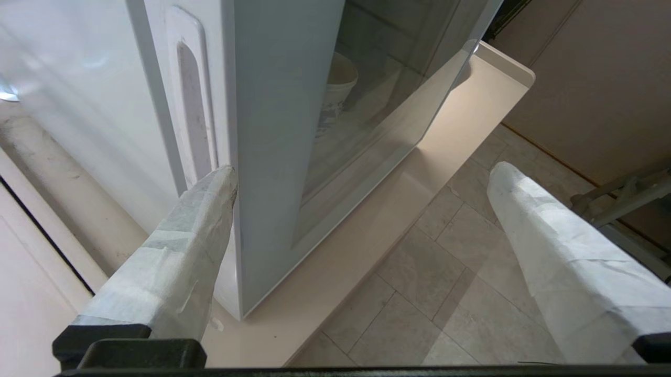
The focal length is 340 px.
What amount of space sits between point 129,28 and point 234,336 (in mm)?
300

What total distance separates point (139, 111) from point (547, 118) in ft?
7.63

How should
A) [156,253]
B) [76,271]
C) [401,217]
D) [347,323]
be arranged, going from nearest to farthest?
[156,253], [76,271], [401,217], [347,323]

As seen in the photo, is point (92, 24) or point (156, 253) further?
point (92, 24)

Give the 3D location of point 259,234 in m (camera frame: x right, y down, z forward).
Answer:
(-0.050, 0.027, 0.220)

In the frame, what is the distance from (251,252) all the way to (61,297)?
0.24 m

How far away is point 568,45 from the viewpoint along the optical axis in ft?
5.68

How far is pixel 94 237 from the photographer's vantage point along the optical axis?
0.37 metres

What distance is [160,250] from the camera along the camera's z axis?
0.10 metres

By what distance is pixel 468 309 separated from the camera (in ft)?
4.88

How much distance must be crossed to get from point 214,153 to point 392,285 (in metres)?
1.40

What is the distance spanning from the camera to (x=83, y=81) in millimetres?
208

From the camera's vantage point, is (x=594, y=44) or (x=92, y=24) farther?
(x=594, y=44)

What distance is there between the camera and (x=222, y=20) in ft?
0.31

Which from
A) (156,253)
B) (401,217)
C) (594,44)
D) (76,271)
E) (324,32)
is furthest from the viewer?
(594,44)

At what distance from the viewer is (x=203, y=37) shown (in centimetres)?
10.3

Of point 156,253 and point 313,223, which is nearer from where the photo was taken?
point 156,253

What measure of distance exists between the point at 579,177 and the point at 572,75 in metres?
0.69

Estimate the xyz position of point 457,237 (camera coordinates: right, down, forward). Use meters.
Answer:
(0.593, 0.222, 1.669)

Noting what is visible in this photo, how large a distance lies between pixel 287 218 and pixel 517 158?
2170mm

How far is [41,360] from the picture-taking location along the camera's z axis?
0.982ft

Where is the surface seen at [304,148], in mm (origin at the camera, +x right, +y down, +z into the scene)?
(-18, -25, 196)

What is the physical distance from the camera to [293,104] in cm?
15.4
